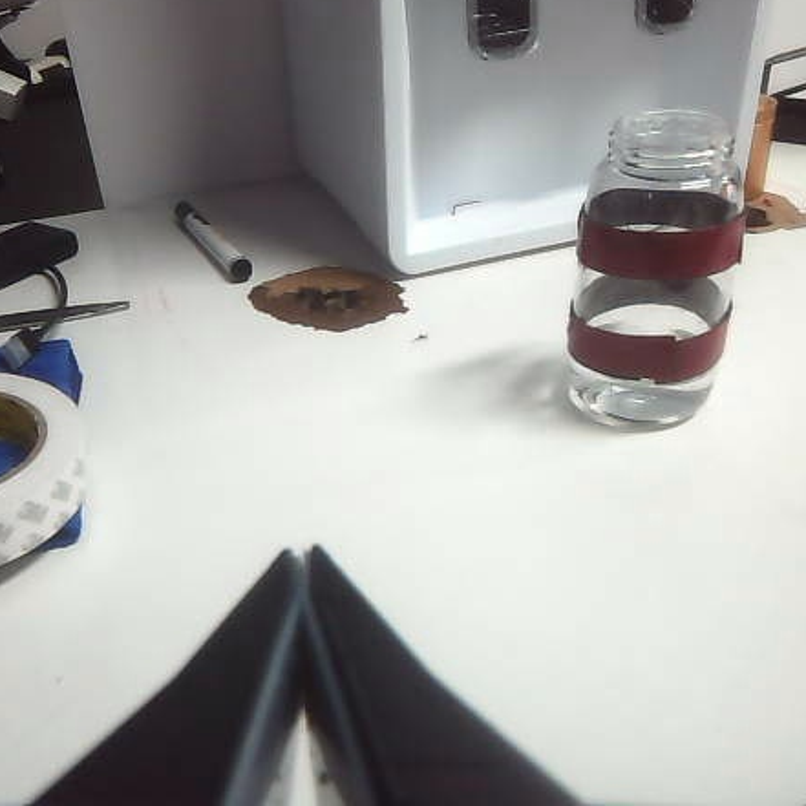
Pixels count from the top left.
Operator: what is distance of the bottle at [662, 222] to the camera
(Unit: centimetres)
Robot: ~32.7 centimetres
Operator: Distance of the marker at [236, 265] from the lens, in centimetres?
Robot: ~55.9 centimetres
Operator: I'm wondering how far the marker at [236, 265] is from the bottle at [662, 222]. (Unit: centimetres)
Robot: ~29.7 centimetres
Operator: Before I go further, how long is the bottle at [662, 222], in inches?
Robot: ~5.4 inches
